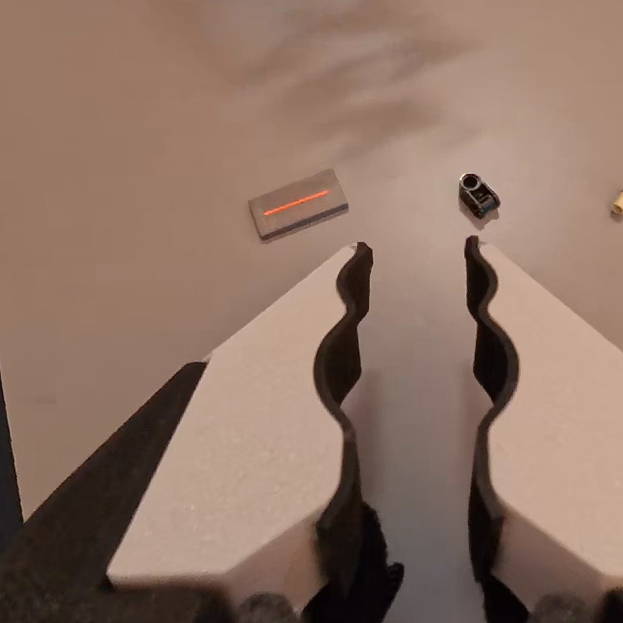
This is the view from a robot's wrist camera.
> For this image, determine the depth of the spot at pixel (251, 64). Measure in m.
Roughly 0.237m.
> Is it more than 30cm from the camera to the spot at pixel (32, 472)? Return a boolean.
false
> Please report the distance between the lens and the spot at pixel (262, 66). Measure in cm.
Depth: 23.5cm.
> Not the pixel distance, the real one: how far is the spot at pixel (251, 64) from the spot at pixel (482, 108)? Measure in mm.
Roughly 95mm.
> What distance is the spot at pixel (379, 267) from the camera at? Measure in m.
About 0.191m from the camera.
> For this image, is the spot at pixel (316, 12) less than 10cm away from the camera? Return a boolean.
false
